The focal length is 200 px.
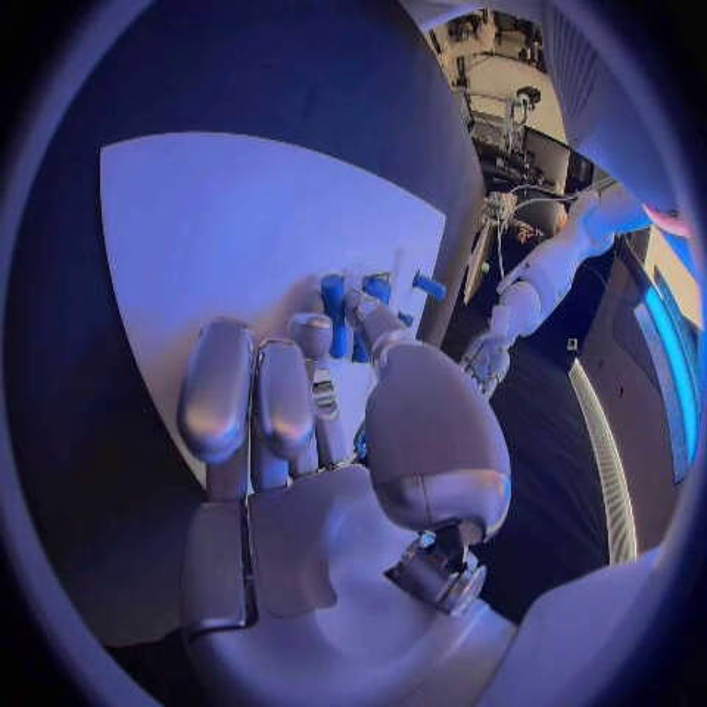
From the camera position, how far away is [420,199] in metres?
0.21

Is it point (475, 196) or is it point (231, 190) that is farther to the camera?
point (475, 196)

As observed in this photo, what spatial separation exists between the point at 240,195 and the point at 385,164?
0.429 ft

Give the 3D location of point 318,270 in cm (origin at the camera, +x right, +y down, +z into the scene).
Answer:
(-2.2, -4.8, 13.9)

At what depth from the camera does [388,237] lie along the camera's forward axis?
0.614 feet

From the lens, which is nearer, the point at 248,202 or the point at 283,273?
the point at 248,202

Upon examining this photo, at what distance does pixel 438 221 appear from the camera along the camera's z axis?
0.27m

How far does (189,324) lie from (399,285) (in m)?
0.22

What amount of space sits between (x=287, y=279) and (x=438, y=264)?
1.058 ft

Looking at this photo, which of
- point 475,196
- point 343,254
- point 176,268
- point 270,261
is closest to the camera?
point 176,268

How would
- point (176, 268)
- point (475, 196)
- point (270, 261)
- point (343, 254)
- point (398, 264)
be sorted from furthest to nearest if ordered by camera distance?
point (475, 196) > point (398, 264) > point (343, 254) > point (270, 261) > point (176, 268)

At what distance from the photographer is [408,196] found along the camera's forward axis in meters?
0.19

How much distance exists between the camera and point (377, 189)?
0.15 m

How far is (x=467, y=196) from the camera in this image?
0.36 m

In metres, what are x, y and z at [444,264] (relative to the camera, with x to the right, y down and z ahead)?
(0.203, -0.151, 0.377)

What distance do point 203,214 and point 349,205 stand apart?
103 mm

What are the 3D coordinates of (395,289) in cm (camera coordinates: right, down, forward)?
(5.7, -6.2, 23.1)

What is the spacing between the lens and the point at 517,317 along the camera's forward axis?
0.32 meters

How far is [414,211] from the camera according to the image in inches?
8.19

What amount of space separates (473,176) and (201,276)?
563 millimetres

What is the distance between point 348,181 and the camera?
0.412 ft

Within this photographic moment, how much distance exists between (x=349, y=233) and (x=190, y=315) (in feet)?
0.40

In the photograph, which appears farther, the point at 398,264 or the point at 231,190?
the point at 398,264
